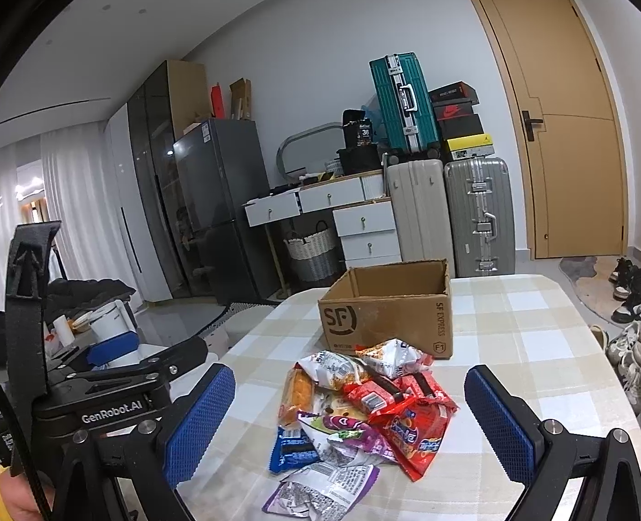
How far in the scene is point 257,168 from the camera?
224.4 cm

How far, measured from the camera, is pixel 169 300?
288.6cm

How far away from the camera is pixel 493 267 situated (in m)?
1.345

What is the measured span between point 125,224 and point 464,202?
346.4 centimetres

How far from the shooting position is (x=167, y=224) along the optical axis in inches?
97.47

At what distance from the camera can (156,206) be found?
2466 millimetres

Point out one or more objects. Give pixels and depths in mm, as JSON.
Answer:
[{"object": "blue packet", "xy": [291, 448], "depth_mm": 254}, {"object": "red packet", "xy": [410, 425], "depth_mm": 223}]

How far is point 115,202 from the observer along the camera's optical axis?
9.016ft

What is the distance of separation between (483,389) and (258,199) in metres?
1.899

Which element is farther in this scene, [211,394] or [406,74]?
[406,74]

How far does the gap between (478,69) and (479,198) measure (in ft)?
3.674

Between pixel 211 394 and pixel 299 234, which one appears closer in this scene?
pixel 211 394

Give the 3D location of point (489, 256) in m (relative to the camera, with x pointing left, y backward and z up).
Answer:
(-0.919, -1.338, 0.042)

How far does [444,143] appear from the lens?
140.4cm

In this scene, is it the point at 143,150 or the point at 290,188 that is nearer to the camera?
the point at 290,188

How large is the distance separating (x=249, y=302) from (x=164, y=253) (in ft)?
4.123

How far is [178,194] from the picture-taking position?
228.5 centimetres

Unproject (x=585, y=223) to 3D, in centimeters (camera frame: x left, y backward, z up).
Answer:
(-199.8, -140.3, 36.4)
